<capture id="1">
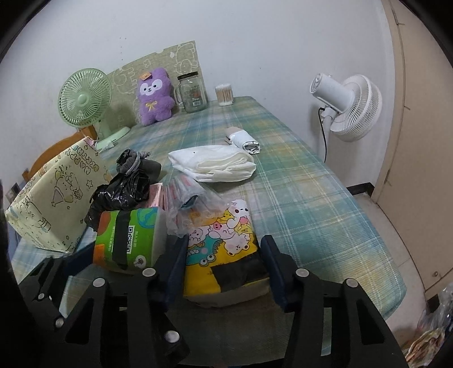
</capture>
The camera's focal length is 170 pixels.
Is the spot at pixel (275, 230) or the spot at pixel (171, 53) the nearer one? The spot at pixel (275, 230) is nearer the lens.
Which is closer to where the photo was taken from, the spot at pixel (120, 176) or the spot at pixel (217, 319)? The nearer one is the spot at pixel (217, 319).
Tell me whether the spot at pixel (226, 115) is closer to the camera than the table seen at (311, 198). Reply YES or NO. NO
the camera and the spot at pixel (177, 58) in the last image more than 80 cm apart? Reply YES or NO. NO
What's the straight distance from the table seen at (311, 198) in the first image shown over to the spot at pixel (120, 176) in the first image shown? Approximately 20.5 cm.
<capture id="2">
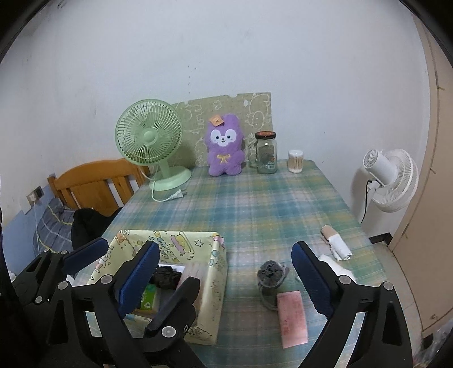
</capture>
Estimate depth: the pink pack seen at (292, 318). It's about 19.4 cm away.
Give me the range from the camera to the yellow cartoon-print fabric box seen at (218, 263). 22.4 cm, roughly.
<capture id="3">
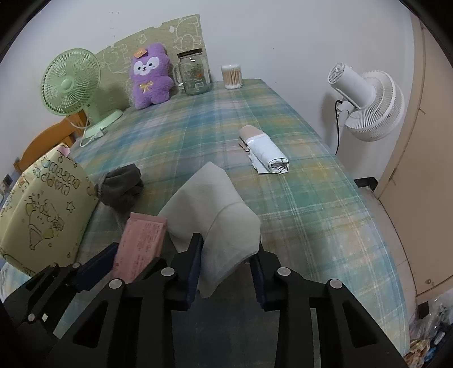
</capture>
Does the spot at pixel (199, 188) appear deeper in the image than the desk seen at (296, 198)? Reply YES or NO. NO
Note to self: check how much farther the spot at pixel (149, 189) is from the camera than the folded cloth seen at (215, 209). By about 8.4 cm.
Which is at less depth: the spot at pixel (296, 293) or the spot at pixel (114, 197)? That's the spot at pixel (296, 293).
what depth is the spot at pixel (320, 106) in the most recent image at That's 56.9 cm.
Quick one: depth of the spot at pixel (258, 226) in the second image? That's 39.1 cm.
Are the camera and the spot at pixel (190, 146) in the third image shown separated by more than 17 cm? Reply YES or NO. YES
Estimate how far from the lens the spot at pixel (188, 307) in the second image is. Estimated at 8.4 cm.
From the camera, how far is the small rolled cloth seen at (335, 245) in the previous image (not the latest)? I'd say 28.7 cm.
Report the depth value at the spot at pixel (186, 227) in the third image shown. Maybe 12.8 cm.
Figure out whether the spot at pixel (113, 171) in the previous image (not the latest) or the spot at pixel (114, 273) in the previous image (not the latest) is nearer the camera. The spot at pixel (114, 273) in the previous image (not the latest) is closest.
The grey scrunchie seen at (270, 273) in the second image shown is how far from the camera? 22.9 cm.
